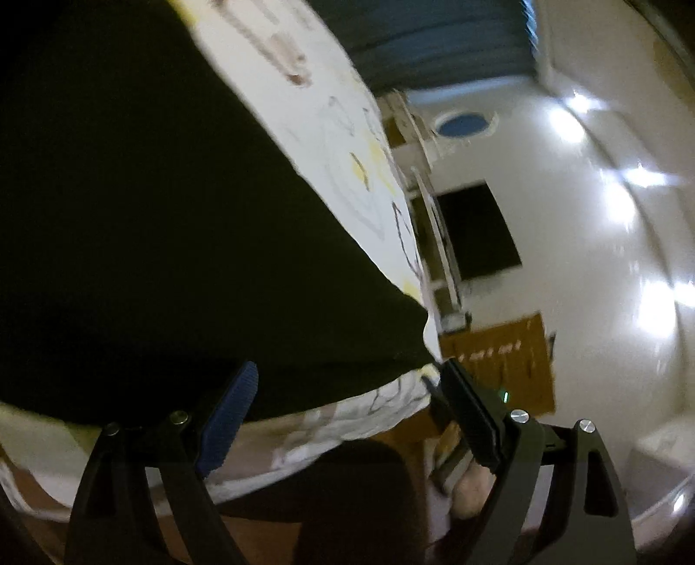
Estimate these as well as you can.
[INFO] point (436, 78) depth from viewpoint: 239 cm
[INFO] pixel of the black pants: (152, 226)
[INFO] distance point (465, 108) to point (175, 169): 356 cm
